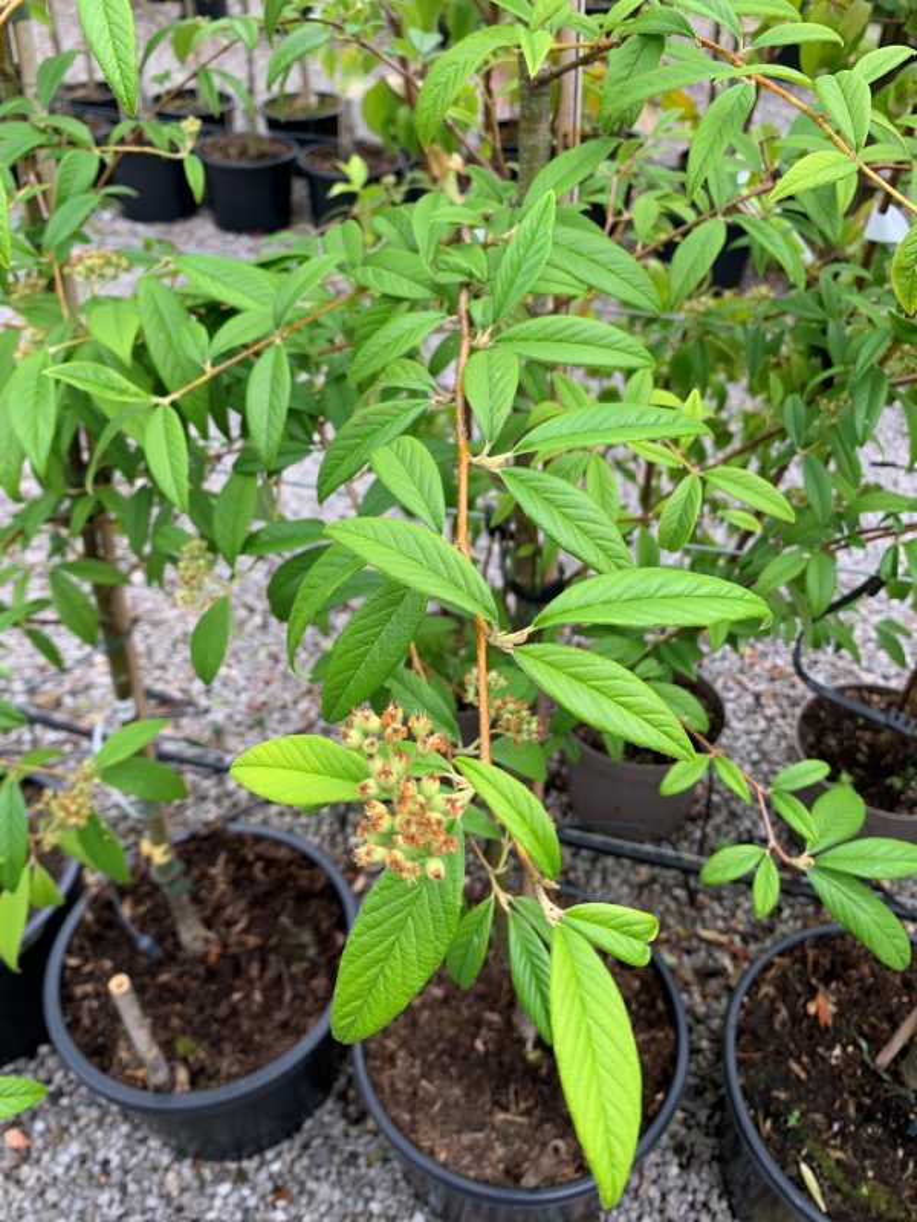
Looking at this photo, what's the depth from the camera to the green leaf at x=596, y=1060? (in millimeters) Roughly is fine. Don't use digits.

five hundred eighty-one millimetres

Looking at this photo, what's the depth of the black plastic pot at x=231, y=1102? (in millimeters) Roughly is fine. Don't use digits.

one thousand one hundred millimetres

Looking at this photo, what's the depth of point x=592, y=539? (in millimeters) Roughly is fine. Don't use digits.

six hundred sixty-eight millimetres

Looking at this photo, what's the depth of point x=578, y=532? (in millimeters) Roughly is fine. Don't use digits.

six hundred sixty-six millimetres

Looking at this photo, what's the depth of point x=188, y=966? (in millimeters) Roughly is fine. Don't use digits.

one thousand two hundred sixteen millimetres

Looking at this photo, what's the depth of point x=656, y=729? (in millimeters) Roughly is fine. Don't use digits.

six hundred eighteen millimetres

